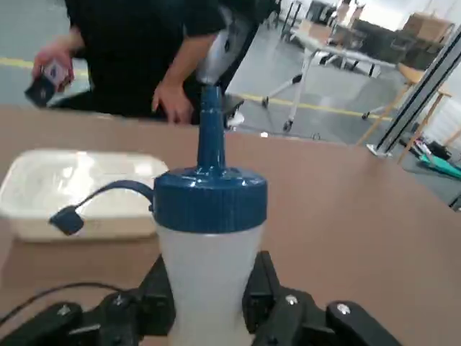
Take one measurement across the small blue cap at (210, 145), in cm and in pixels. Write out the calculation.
Physical span ≈ 5.6 cm
Edges: (210, 86), (210, 233)
Span in the image = 233 − 86 = 147 px
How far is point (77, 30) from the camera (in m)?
0.867
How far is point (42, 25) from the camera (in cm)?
280.7
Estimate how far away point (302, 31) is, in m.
2.334
